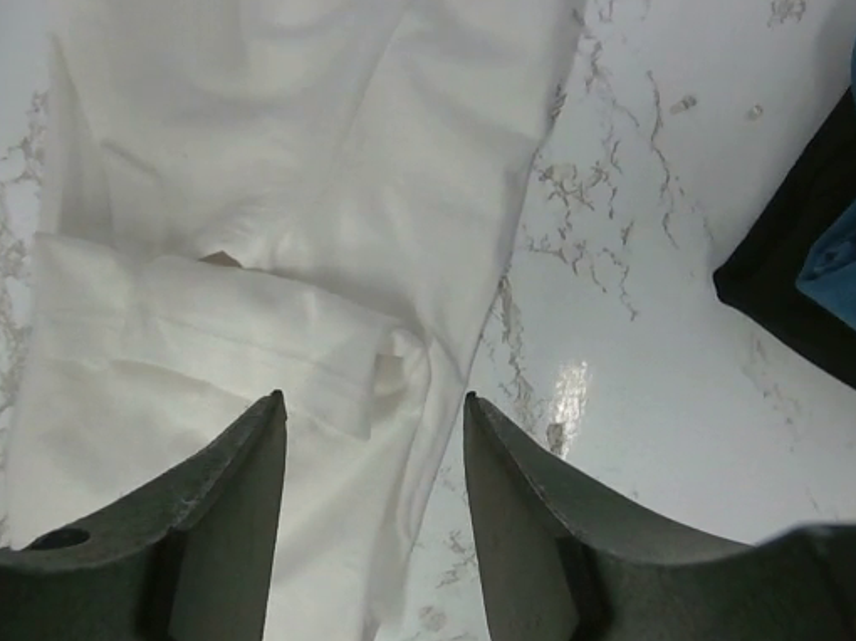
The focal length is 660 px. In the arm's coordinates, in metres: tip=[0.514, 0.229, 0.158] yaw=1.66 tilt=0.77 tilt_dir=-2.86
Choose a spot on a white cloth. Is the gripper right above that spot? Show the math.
White cloth: at (318, 119)
Going straight down, the gripper lands at: (432, 333)
Gap right in the image ≈ -0.049 m
Gap up in the image ≈ 0.092 m
Image right, in the arm's axes = (cos(yaw), sin(yaw)) = (cos(1.66), sin(1.66)) = (-0.089, 0.996)
Image up, in the arm's axes = (-sin(yaw), cos(yaw)) = (-0.996, -0.089)
Move = gap right × image right + gap up × image up = -0.049 × (-0.089, 0.996) + 0.092 × (-0.996, -0.089) = (-0.087, -0.057) m
Target = tip + move = (0.514, 0.229) + (-0.087, -0.057) = (0.427, 0.172) m
Distance to move = √((-0.087)² + (-0.057)²) = 0.104 m
Lined up (within 0.02 m)? 0.104 ≥ 0.02, so no
